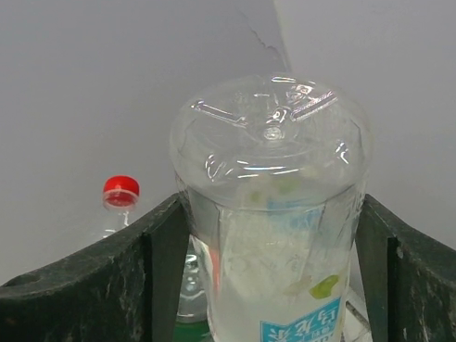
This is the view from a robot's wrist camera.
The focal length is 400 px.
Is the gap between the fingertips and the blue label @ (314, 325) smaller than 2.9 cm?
no
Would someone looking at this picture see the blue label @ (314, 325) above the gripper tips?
no
